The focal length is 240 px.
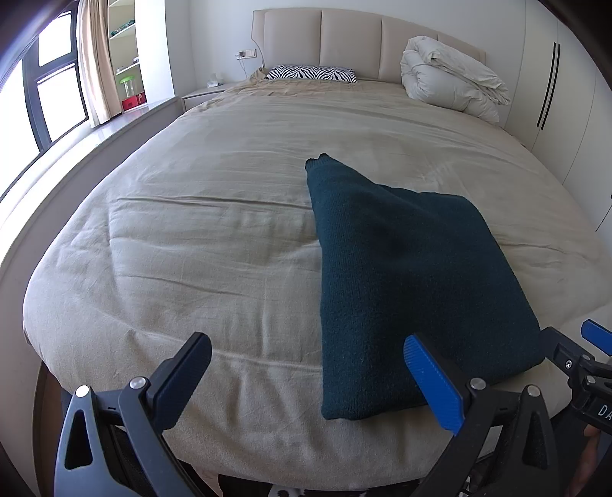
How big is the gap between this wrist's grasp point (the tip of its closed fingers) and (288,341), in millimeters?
72

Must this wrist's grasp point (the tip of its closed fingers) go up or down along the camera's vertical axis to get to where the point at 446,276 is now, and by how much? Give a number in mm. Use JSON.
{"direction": "up", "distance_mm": 23}

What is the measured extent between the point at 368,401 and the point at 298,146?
0.445 meters

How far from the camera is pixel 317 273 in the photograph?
9.39 inches

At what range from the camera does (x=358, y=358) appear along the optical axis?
139 millimetres

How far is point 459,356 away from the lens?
146 millimetres

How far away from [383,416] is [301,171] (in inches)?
13.84

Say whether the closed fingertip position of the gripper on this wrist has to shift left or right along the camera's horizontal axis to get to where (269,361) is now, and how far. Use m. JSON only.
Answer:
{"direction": "left", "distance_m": 0.030}

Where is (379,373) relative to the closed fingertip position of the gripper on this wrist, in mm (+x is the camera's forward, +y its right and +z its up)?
(0, 46, -34)

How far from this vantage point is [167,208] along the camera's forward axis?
294mm

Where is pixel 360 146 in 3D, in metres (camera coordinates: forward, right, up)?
(0.440, 0.115, 0.248)

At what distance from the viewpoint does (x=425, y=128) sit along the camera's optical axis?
1.931 feet

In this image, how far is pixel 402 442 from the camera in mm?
136

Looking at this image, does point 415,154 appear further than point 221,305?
Yes

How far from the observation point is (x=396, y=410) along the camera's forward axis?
12.6 centimetres

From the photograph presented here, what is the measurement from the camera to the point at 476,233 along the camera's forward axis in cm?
22.3

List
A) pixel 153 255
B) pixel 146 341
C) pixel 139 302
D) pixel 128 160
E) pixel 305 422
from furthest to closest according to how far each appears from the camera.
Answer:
pixel 128 160
pixel 153 255
pixel 139 302
pixel 146 341
pixel 305 422

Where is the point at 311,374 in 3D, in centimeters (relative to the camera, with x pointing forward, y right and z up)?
(17.6, 0.4, -8.9)

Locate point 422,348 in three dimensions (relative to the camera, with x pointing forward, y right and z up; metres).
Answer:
(0.093, 0.053, -0.039)

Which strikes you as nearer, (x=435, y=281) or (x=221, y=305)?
(x=435, y=281)

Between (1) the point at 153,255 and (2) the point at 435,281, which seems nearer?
(2) the point at 435,281

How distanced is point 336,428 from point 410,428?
6.3 cm

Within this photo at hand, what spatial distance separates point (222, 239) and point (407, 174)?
1.114 feet

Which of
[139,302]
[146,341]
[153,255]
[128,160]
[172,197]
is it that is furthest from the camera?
[128,160]

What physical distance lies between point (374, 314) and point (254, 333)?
105 millimetres

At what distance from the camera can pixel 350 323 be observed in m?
0.154

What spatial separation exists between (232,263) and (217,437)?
0.174 m
